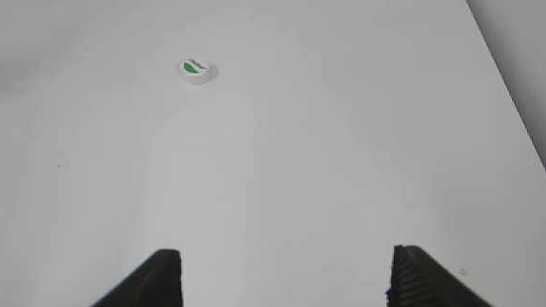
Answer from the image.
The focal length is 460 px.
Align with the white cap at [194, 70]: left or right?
left
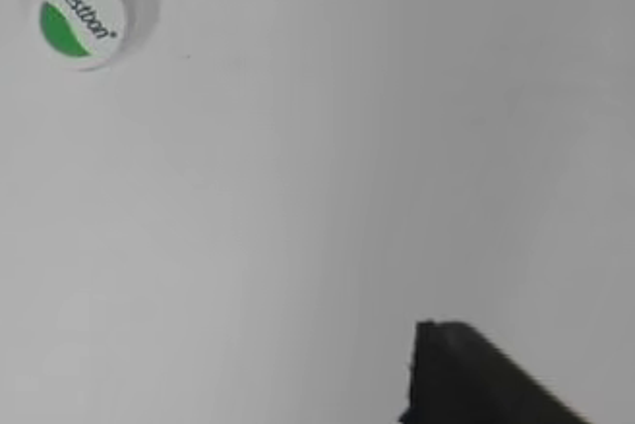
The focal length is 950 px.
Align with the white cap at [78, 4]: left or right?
left
